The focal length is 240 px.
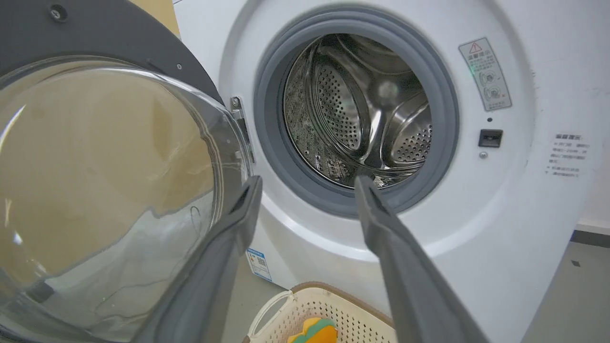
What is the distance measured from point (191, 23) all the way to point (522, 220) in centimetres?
59.0

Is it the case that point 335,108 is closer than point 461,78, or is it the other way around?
point 461,78

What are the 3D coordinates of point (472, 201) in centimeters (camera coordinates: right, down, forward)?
(22.8, 4.3, 30.9)

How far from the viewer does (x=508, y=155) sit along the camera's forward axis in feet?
0.871

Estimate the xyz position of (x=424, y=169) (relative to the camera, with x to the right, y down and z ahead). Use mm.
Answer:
(169, -1, 325)

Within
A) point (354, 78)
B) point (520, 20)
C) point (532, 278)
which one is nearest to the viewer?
point (520, 20)

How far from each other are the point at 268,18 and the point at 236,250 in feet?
1.234

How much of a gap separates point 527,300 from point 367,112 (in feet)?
1.804

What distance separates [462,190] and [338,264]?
0.278 meters

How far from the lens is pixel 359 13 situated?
0.284m

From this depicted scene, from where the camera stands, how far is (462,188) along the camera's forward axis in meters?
0.311

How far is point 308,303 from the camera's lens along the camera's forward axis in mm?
515

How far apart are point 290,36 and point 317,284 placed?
1.556ft

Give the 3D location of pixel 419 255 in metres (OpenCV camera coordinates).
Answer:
(0.035, 0.026, 0.071)

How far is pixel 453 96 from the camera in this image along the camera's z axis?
272mm

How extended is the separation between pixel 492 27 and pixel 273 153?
0.367 metres

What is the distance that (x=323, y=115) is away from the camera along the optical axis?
2.542 feet

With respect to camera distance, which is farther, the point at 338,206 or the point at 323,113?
the point at 323,113

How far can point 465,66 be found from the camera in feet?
0.833

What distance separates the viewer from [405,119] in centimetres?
65.6

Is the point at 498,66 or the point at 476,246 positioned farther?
the point at 476,246

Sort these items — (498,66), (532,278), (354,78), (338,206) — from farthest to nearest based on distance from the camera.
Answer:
1. (354,78)
2. (338,206)
3. (532,278)
4. (498,66)

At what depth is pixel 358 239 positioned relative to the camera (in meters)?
0.445
